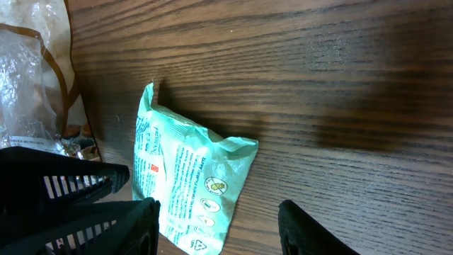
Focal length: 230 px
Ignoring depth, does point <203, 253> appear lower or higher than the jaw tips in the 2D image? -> Lower.
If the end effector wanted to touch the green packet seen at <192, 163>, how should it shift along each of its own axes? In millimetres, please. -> 17 millimetres to the left; 2 millimetres up; 32 millimetres forward.
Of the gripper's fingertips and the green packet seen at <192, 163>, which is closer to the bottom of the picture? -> The gripper's fingertips.
